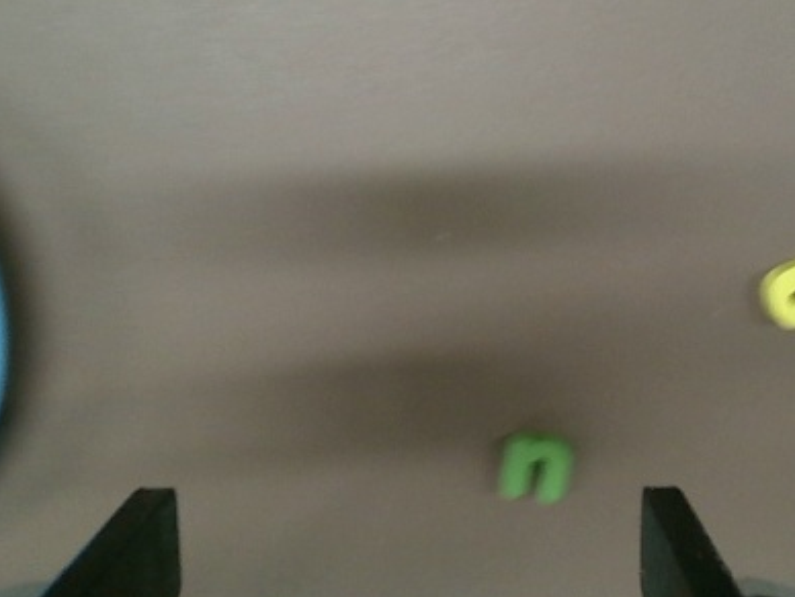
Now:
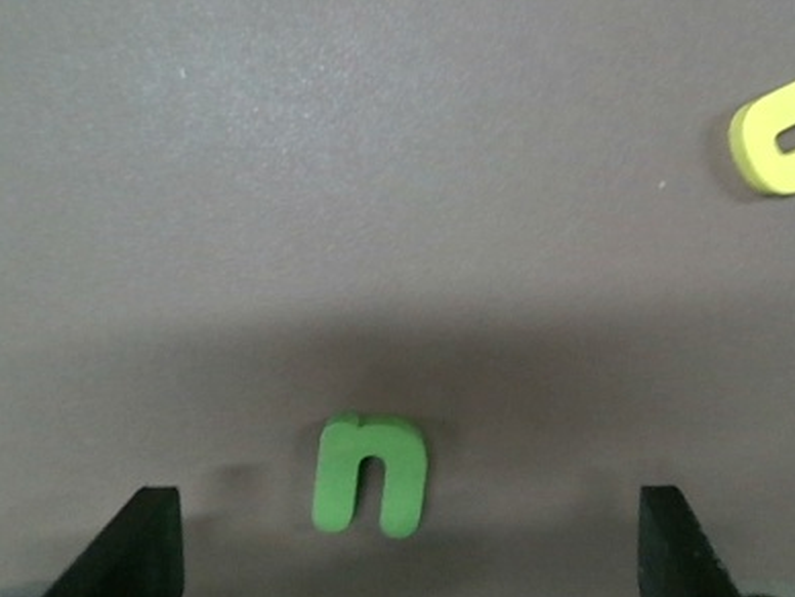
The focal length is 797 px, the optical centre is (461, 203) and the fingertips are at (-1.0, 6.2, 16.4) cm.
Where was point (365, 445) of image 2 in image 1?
[537, 452]
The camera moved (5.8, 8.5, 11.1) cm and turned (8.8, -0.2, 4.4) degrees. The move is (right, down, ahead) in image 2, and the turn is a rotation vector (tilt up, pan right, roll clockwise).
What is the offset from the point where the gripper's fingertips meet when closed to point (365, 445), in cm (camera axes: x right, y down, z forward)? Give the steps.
In image 1: (537, 452)
Lens distortion: small
Without the rotation = (537, 452) rotated by (-8.8, 0.2, -4.4) degrees = (570, 587)
Parallax in x = 570 − 365 = 205 px
Pixels from centre = 570 − 461 = 109 px
Depth = (focal length × move right − pixels from centre × move ahead) ÷ parallax = (797 × 5.8 − 109 × 11.1) ÷ 205 = (4622.6 − 1209.9) ÷ 205 = 3412.7 ÷ 205 = 16.6 cm
Right of the camera = (x − centre x) × depth ÷ focal length = (365 − 461) × 16.6 ÷ 797 = -2.0 cm
Down from the camera = (y − centre y) × depth ÷ focal length = (445 − 203) × 16.6 ÷ 797 = 5.0 cm
From the fingertips = (right, down, depth) − fingertips = (-2.0, 5.0, 16.6) − (-1.0, 6.2, 16.4) = (-1.0, -1.2, 0.2) cm
Between the fingers? maybe
